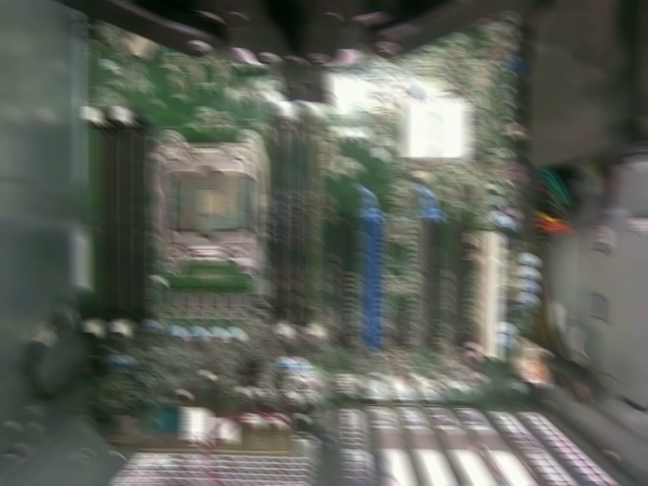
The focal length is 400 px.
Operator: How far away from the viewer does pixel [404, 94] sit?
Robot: 28.3 cm.
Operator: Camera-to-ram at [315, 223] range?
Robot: 28.6 cm.
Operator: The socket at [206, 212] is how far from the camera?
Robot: 28.7 cm.
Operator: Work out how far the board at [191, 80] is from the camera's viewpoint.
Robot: 28.8 cm.
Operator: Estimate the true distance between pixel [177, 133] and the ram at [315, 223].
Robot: 12.0 cm.
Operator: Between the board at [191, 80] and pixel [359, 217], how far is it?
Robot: 15.7 cm.
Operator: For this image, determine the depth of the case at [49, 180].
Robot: 25.5 cm.
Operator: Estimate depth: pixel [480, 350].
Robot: 28.1 cm.
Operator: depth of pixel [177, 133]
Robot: 28.8 cm.
